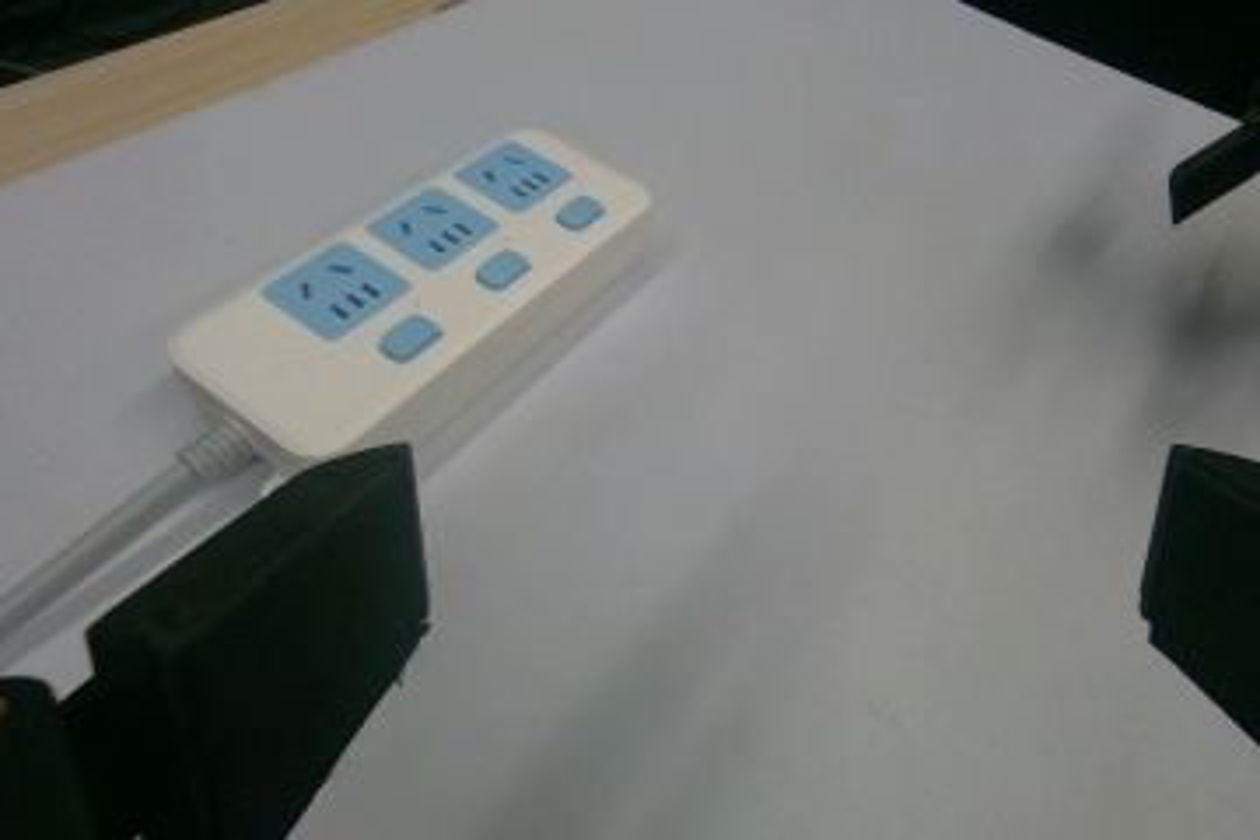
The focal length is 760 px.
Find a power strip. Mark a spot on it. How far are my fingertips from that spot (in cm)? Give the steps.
Where the fingertips would meet: pixel (779, 470), depth ≈ 11.4 cm
Power strip: pixel (414, 288), depth ≈ 25.2 cm
Ahead = object depth - fingertip depth = 25.2 - 11.4 = 13.8 cm
Right of the fingertips ≈ -10.9 cm
Down from the fingertips ≈ -5.1 cm
Total distance = sqrt(ahead^2 + right^2 + down^2) = sqrt(13.8^2 + (-10.9)^2 + (-5.1)^2) = 18.3 cm
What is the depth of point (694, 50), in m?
0.424
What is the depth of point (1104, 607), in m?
0.259
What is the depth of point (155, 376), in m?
0.251
